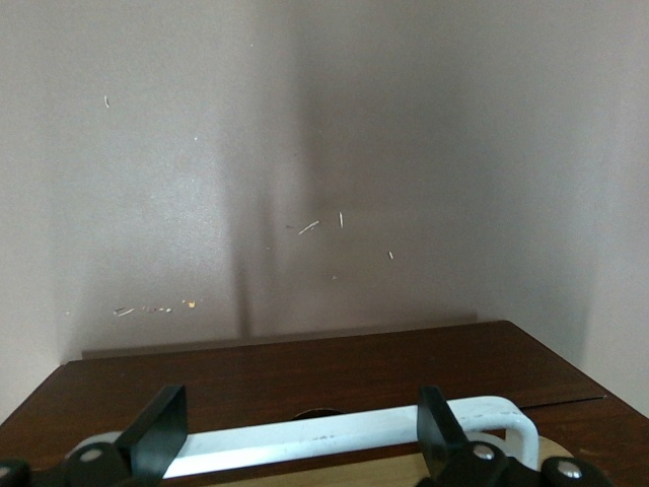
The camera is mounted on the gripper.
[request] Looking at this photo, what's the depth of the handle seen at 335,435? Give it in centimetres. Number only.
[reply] 13.9
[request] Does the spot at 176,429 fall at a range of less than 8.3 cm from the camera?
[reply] no
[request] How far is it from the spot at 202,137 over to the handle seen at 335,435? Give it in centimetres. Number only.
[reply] 20.2
